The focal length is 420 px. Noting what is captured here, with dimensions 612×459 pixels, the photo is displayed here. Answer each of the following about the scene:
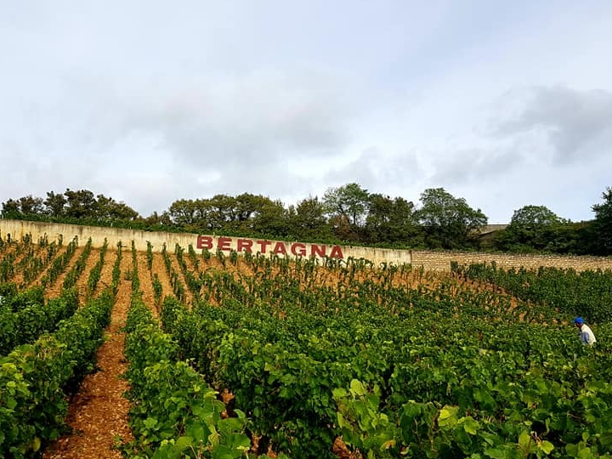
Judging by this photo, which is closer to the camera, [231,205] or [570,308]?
[570,308]

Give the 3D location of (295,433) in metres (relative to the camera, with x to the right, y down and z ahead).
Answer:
(-0.14, 2.58, 5.14)

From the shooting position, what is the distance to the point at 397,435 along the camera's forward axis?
3245mm

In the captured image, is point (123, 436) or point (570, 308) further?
point (570, 308)

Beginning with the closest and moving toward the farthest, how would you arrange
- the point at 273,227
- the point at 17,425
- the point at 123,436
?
the point at 17,425 → the point at 123,436 → the point at 273,227

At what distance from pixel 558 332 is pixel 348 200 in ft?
195

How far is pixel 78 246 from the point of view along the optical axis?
110 ft

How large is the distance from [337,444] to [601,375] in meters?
5.09

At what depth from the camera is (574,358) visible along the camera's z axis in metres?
10.2

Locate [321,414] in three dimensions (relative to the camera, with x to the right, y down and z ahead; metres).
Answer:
(0.18, 2.21, 4.92)

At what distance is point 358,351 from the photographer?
684 centimetres

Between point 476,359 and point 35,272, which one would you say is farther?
point 35,272

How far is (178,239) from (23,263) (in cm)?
1303

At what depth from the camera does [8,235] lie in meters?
31.6

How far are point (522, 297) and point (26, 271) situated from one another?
35426 mm

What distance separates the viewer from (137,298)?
20112 mm

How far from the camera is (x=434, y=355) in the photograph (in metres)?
7.10

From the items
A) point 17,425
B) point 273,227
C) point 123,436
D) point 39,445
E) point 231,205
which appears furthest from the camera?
point 231,205

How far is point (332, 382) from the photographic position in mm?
5097

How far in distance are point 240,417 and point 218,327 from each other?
606 cm

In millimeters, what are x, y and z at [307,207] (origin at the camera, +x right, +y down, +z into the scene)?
(33, -3330, 68151)

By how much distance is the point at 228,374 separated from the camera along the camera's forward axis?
6.09 metres

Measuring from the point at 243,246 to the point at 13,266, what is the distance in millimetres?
17851
